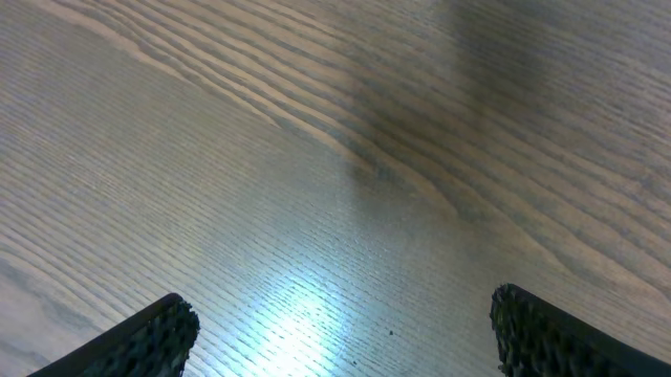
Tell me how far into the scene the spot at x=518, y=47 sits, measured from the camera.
22.3 cm
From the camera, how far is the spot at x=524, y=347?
8.0 cm
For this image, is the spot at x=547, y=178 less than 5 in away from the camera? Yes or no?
no
